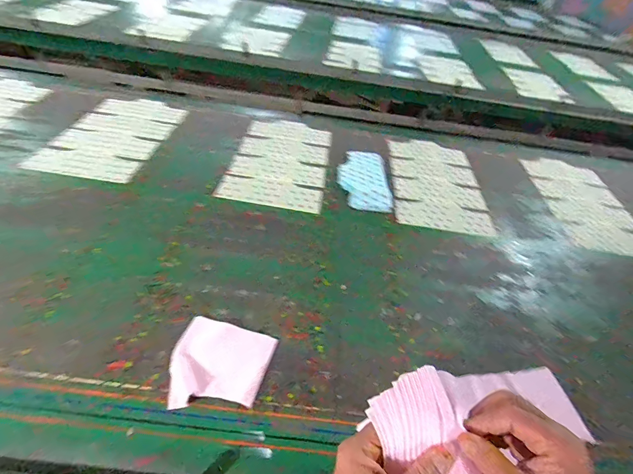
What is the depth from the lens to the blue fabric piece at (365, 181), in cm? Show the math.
Opposite edges: (364, 152), (364, 210)
Physical size across the line of sight ≈ 18.0 cm
Apparent size = 210 - 152 = 58 px
Focal length ≈ 320 px
Distance from the camera = focal length × physical size / apparent size = 320 × 18.0 / 58 = 99.3 cm
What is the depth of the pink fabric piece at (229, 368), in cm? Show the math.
Opposite edges: (170, 357), (272, 357)
Physical size across the line of sight ≈ 17.9 cm
Apparent size = 272 - 170 = 102 px
Distance from the camera = focal length × physical size / apparent size = 320 × 17.9 / 102 = 56.2 cm
